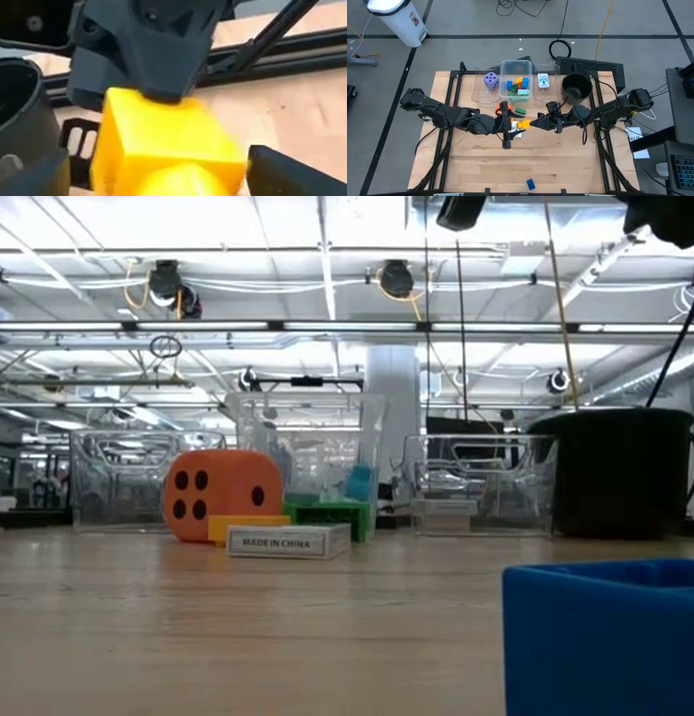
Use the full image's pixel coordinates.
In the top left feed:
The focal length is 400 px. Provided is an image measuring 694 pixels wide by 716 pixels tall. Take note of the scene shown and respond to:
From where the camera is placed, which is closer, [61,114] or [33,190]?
[33,190]

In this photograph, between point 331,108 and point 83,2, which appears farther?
point 331,108

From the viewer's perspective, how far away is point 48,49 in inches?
8.20

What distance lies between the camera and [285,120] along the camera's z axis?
55.8 cm

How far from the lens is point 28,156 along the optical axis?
0.489 meters

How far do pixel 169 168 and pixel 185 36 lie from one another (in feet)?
0.222

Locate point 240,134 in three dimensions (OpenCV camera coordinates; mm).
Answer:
(88, 49, 550)

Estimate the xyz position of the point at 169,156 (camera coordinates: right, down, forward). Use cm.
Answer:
(-0.1, 1.4, 9.9)

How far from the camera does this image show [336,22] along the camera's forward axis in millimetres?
683

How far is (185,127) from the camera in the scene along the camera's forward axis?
0.114 metres

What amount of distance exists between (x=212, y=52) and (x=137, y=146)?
0.577 metres

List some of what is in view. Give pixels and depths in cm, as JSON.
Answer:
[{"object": "yellow block", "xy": [166, 172], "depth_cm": 9.8}]

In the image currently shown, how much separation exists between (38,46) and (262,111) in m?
0.423

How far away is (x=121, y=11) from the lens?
0.160m

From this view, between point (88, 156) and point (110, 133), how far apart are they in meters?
0.120

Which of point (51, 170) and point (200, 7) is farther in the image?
point (200, 7)

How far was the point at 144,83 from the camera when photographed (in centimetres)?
12.3

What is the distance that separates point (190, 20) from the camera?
165 millimetres
